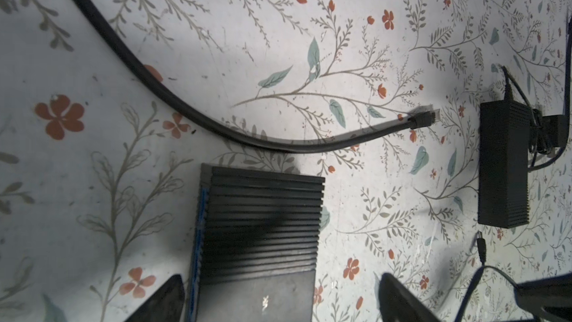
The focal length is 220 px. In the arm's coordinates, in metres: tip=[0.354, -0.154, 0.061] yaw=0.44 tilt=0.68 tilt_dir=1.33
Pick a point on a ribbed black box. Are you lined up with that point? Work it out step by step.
Ribbed black box: pixel (503, 198)
Spot straight below the gripper: (259, 268)
Gap right in the picture ≈ 0.304 m
Gap up in the picture ≈ 0.016 m
Picture right, in the arm's axes = (cos(yaw), sin(yaw)) = (cos(0.44), sin(0.44)) = (0.905, 0.426)
Picture up, in the arm's axes = (-sin(yaw), cos(yaw)) = (-0.426, 0.905)
Move = gap right · picture right + gap up · picture up = 0.304 · (0.905, 0.426) + 0.016 · (-0.426, 0.905) = (0.268, 0.144) m
Goal = tip + move = (0.354, -0.154) + (0.268, 0.144) = (0.622, -0.010) m
Distance to move = √(0.268² + 0.144²) = 0.304 m
Lined up (within 0.02 m)? 0.304 ≥ 0.02, so no
